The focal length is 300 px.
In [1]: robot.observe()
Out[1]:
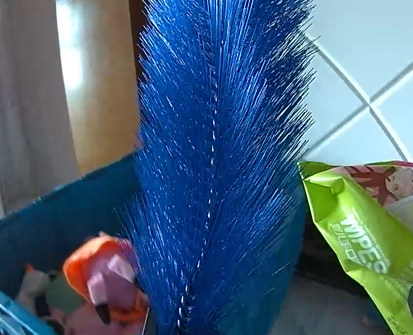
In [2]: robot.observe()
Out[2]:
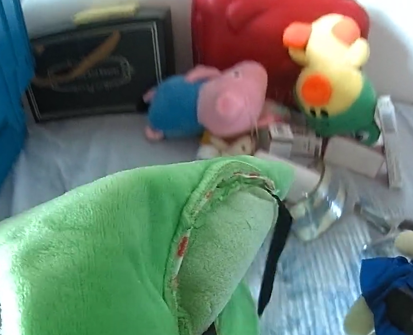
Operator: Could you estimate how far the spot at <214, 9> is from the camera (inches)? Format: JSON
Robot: {"answer_in": 15.9}
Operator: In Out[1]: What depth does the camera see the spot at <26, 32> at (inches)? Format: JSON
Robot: {"answer_in": 44.8}
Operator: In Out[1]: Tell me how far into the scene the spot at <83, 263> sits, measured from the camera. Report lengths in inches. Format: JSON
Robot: {"answer_in": 13.7}
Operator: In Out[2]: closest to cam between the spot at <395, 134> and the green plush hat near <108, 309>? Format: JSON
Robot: {"answer": "green plush hat near <108, 309>"}
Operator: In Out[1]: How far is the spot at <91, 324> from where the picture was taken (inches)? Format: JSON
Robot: {"answer_in": 13.0}
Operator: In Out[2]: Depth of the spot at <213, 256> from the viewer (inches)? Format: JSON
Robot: {"answer_in": 4.2}
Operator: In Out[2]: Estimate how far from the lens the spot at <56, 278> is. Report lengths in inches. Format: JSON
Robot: {"answer_in": 2.4}
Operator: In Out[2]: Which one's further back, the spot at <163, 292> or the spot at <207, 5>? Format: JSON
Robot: {"answer": "spot at <207, 5>"}
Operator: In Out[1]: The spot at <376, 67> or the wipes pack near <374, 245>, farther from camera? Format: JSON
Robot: {"answer": "spot at <376, 67>"}
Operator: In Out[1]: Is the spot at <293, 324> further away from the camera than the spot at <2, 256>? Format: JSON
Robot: {"answer": true}
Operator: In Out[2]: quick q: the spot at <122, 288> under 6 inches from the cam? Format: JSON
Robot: {"answer": true}
